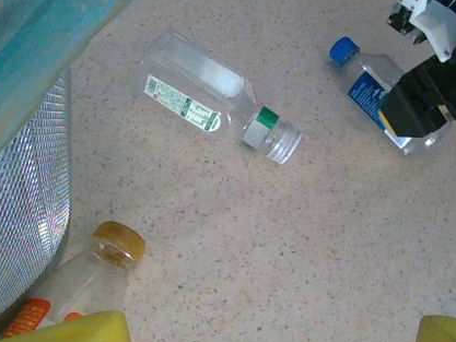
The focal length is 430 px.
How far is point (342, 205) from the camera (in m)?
0.440
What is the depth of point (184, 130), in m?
0.420
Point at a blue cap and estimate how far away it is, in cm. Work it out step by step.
Position in the image: (345, 49)
Edges: (333, 60), (353, 41)
Size in the image = √((353 − 333)² + (60 − 41)²) = 28 px
Real size ≈ 3.2 cm
Depth = focal length × real size ÷ size in the image = 430 × 3.2 ÷ 28 = 49.1 cm
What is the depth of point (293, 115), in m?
0.475
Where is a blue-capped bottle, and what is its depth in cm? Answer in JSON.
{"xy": [369, 74], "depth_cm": 48.5}
